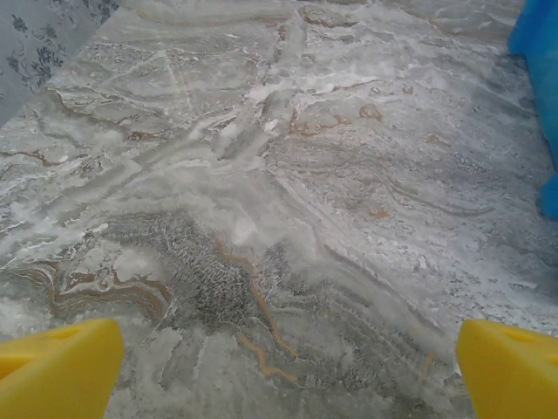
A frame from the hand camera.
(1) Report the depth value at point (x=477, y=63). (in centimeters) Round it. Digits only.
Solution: 23
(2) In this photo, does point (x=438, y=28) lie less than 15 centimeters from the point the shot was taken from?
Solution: no
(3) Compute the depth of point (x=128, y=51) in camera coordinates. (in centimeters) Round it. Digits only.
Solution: 27
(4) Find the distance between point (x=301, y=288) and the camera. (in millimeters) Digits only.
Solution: 147
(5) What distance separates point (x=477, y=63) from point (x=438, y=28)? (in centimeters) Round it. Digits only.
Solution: 5
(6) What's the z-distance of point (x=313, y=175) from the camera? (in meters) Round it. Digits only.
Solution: 0.18
